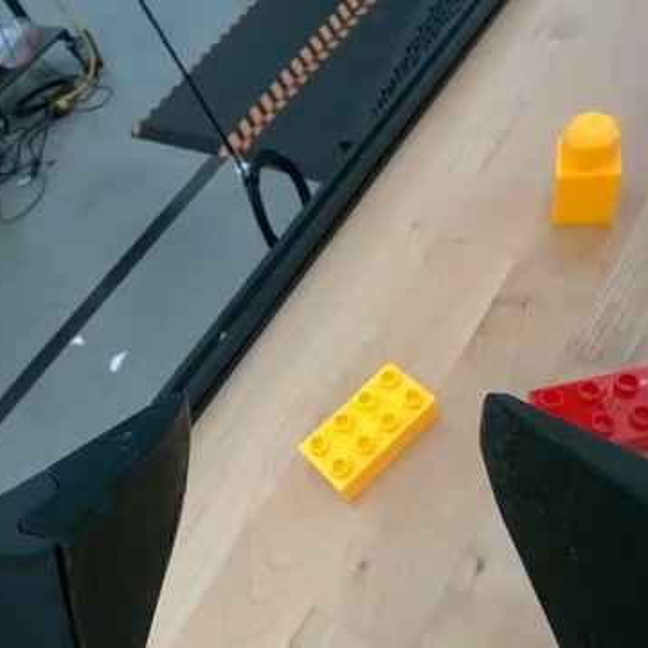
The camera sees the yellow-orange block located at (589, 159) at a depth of 29.2 centimeters.
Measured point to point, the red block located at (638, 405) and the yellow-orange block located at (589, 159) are 12.7 centimeters apart.
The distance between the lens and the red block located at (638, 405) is 24.5 centimeters.
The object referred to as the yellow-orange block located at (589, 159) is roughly 6.0 centimeters long.
